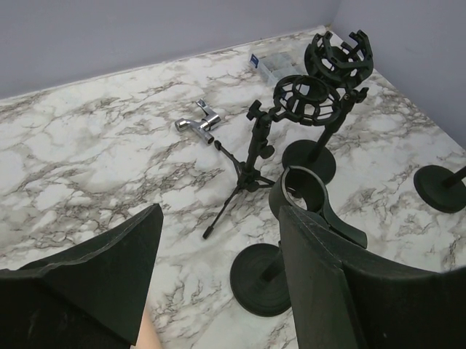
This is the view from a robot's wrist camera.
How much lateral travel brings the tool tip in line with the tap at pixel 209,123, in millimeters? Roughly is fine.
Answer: left 45 millimetres
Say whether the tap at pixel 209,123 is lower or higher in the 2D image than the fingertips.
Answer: higher
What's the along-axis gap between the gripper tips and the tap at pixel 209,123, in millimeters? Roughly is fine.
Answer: 370 millimetres
